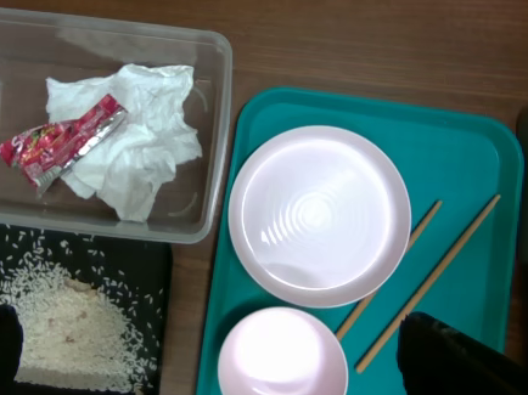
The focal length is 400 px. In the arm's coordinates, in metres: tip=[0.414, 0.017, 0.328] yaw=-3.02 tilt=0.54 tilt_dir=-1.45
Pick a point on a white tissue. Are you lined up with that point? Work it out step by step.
White tissue: at (122, 173)
Spot straight below the gripper: (209, 245)
Gap right in the picture: about -0.092 m
Gap up in the picture: about 0.075 m
Picture right, in the arm's axes = (cos(yaw), sin(yaw)) = (cos(-3.02), sin(-3.02)) = (-0.993, -0.121)
Picture up, in the arm's axes = (-sin(yaw), cos(yaw)) = (0.121, -0.993)
Move = gap right * picture right + gap up * picture up = -0.092 * (-0.993, -0.121) + 0.075 * (0.121, -0.993) = (0.100, -0.063) m
New position = tip + move = (0.414, 0.017) + (0.100, -0.063) = (0.514, -0.046) m
Distance to move = sqrt(0.100^2 + (-0.063)^2) = 0.118 m
Lined up (within 0.02 m)? 0.118 >= 0.02, so no
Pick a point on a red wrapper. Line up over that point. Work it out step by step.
Red wrapper: at (44, 151)
Spot straight below the gripper: (209, 245)
Gap right in the picture: about -0.172 m
Gap up in the picture: about 0.096 m
Picture right, in the arm's axes = (cos(yaw), sin(yaw)) = (cos(-3.02), sin(-3.02)) = (-0.993, -0.121)
Picture up, in the arm's axes = (-sin(yaw), cos(yaw)) = (0.121, -0.993)
Move = gap right * picture right + gap up * picture up = -0.172 * (-0.993, -0.121) + 0.096 * (0.121, -0.993) = (0.182, -0.075) m
New position = tip + move = (0.414, 0.017) + (0.182, -0.075) = (0.596, -0.058) m
Distance to move = sqrt(0.182^2 + (-0.075)^2) = 0.197 m
Lined up before the move (within 0.02 m)? 0.197 >= 0.02, so no
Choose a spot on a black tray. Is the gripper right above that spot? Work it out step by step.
Black tray: at (141, 259)
Spot straight below the gripper: (209, 245)
Gap right in the picture: about -0.073 m
Gap up in the picture: about -0.016 m
Picture right, in the arm's axes = (cos(yaw), sin(yaw)) = (cos(-3.02), sin(-3.02)) = (-0.993, -0.121)
Picture up, in the arm's axes = (-sin(yaw), cos(yaw)) = (0.121, -0.993)
Move = gap right * picture right + gap up * picture up = -0.073 * (-0.993, -0.121) + (-0.016) * (0.121, -0.993) = (0.071, 0.025) m
New position = tip + move = (0.414, 0.017) + (0.071, 0.025) = (0.485, 0.042) m
Distance to move = sqrt(0.071^2 + 0.025^2) = 0.075 m
Lined up (within 0.02 m)? 0.075 >= 0.02, so no
